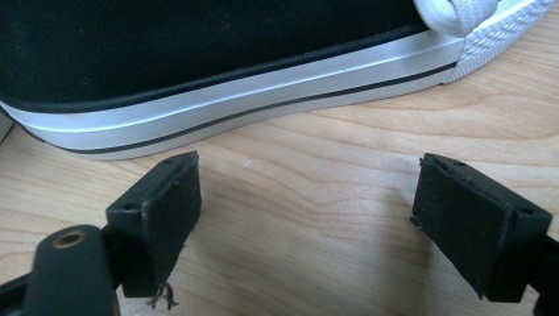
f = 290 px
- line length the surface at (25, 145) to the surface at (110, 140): 0.052 m
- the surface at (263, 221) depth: 0.101 m
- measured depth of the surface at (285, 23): 0.088 m
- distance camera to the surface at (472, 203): 0.067 m
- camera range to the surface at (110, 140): 0.095 m
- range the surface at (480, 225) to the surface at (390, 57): 0.065 m
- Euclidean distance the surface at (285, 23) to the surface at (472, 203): 0.071 m
